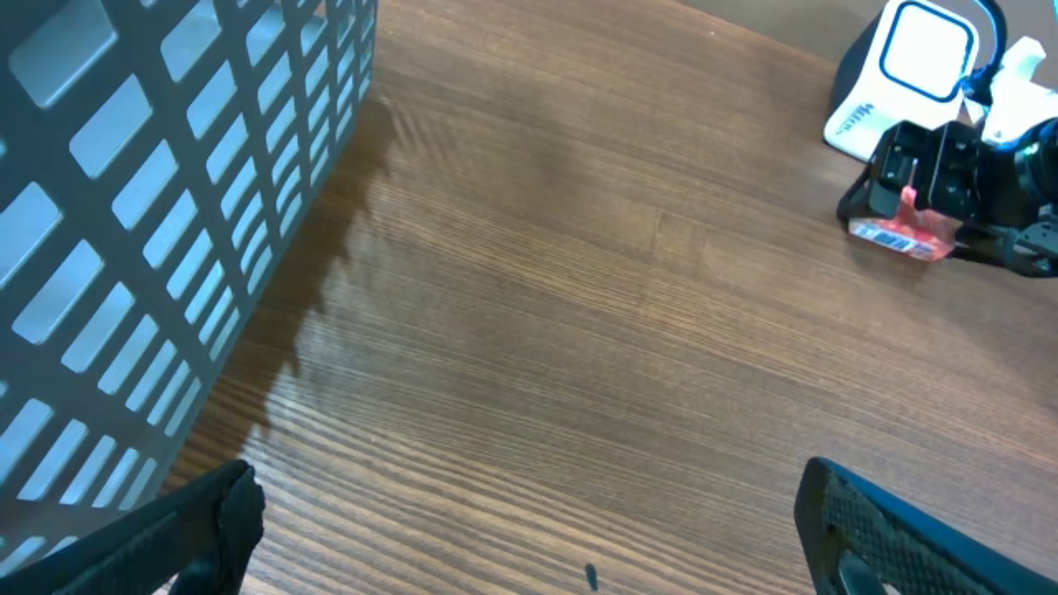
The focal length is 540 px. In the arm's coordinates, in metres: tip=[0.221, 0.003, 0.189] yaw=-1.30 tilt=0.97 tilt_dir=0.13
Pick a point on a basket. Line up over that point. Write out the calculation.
Basket: pixel (149, 215)
Where the gripper would land: (443, 551)
Gap right in the picture ≈ -0.102 m
Gap up in the picture ≈ 0.077 m
Picture right, in the arm's axes = (cos(yaw), sin(yaw)) = (cos(-1.30), sin(-1.30)) = (0.267, -0.964)
Picture up, in the arm's axes = (-sin(yaw), cos(yaw)) = (0.964, 0.267)
Move = gap right * picture right + gap up * picture up = -0.102 * (0.267, -0.964) + 0.077 * (0.964, 0.267) = (0.047, 0.119) m
Goal = tip + move = (0.221, 0.003) + (0.047, 0.119) = (0.268, 0.122) m
Distance to move = sqrt(0.047^2 + 0.119^2) = 0.128 m
Lined up before moving (within 0.02 m)? 0.128 >= 0.02, so no
